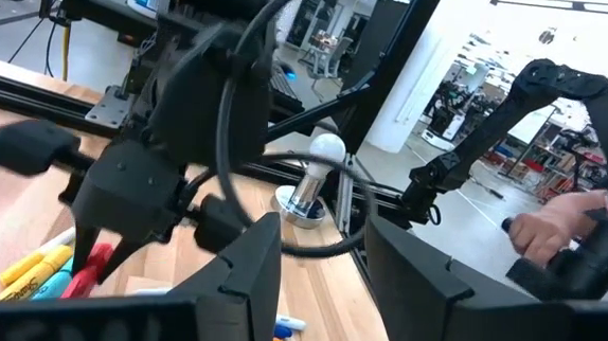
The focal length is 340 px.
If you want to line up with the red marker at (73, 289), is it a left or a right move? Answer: left
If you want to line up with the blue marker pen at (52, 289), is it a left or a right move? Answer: left
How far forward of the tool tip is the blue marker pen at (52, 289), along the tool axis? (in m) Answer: roughly 0.134 m
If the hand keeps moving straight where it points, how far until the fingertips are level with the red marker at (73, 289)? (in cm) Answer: roughly 11.9 cm
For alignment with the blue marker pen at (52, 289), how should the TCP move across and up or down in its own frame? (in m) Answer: left: 0.214 m / down: 0.135 m
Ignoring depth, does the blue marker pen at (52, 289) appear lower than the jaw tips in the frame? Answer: yes
